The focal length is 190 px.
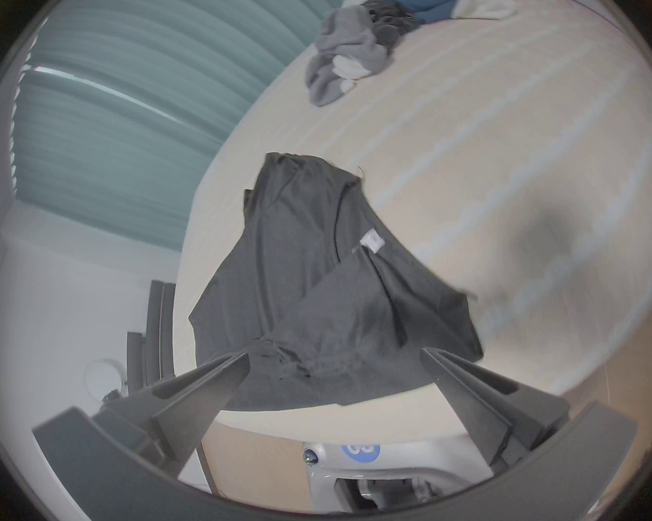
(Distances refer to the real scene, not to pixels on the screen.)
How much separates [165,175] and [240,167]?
4.969 feet

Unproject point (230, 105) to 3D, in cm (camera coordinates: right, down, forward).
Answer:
(-71.0, -114.5, 105.7)

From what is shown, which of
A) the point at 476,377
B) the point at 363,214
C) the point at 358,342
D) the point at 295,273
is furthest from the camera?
the point at 295,273

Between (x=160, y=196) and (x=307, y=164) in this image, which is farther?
(x=160, y=196)

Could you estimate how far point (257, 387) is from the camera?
0.768 feet

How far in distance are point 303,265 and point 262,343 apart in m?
0.131

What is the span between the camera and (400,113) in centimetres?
19.6

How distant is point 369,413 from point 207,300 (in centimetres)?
46.8

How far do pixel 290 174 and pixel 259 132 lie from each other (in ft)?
1.421

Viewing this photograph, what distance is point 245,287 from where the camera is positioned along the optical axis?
1.052 feet

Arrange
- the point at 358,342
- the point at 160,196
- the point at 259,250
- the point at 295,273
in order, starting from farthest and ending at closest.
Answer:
the point at 160,196 → the point at 259,250 → the point at 295,273 → the point at 358,342

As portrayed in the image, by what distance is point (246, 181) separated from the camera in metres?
0.472

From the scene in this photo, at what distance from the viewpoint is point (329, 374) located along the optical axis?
166 millimetres

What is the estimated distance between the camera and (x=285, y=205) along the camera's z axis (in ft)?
0.971

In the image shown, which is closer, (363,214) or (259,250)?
(363,214)

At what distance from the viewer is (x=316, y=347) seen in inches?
7.24

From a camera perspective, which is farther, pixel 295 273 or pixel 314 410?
pixel 295 273

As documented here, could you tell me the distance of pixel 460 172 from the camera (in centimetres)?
14.0

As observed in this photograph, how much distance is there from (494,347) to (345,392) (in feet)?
0.433

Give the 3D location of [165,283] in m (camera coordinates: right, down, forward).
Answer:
(-1.959, 0.285, 1.864)

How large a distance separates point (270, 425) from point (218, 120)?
1762mm

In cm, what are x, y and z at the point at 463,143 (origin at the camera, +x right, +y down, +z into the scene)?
(13.5, -11.5, 14.0)

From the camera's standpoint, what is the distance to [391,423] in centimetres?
12.8
